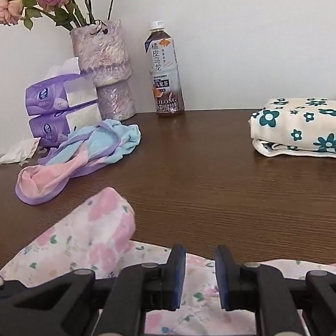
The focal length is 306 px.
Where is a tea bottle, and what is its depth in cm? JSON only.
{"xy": [164, 73], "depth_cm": 61.0}
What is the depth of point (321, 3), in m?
0.473
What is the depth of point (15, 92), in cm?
97.2
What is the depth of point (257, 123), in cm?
39.3
